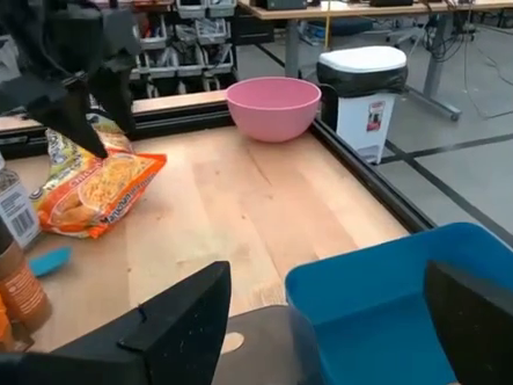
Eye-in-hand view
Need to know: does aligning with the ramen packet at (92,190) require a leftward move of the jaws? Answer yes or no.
Yes.
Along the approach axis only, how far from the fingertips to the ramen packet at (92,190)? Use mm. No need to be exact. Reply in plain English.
The ramen packet at (92,190) is 299 millimetres ahead.
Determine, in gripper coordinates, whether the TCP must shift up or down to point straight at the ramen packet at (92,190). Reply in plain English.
Move the gripper down.
